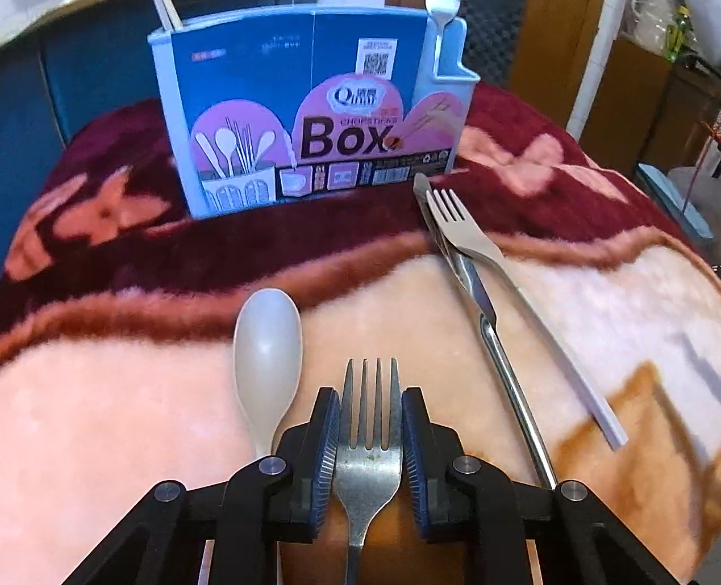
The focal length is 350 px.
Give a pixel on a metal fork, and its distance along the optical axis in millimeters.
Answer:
[370, 442], 108 millimeters

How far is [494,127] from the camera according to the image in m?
0.306

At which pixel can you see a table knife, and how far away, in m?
(486, 329), 0.142 m

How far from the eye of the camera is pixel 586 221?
0.210 meters

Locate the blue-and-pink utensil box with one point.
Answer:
(313, 119)

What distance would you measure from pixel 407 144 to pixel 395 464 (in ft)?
0.580

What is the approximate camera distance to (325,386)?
0.128 metres

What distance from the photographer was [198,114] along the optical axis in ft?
0.472

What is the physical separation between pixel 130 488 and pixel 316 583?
7.6 centimetres

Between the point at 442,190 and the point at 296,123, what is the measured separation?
0.307 feet

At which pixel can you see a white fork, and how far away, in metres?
[551,340], 0.142 metres

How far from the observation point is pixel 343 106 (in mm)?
163

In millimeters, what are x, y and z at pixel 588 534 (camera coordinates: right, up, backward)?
(46, -49, -47)

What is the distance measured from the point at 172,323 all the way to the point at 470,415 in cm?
13.1

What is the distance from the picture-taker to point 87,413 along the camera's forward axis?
0.111 metres

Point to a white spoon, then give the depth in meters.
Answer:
(267, 352), 0.130 meters

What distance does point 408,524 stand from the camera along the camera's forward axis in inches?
3.79

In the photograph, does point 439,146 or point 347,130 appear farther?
point 439,146

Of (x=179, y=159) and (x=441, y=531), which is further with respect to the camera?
(x=179, y=159)

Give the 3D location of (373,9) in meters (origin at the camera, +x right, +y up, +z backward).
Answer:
(0.005, 0.132, -0.124)

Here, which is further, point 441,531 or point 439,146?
point 439,146

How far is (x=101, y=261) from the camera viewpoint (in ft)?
0.544
